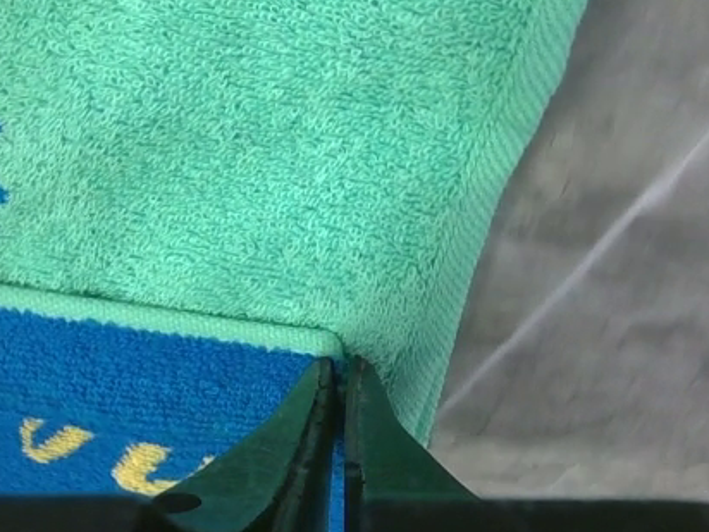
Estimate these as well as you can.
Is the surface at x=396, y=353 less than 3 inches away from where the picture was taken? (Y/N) N
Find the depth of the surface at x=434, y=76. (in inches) approximately 4.9 inches
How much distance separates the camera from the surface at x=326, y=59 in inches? approximately 4.9 inches
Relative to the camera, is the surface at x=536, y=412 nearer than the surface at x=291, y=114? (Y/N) N
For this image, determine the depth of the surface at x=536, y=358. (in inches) approximately 5.8 inches
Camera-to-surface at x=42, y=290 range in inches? approximately 5.9 inches
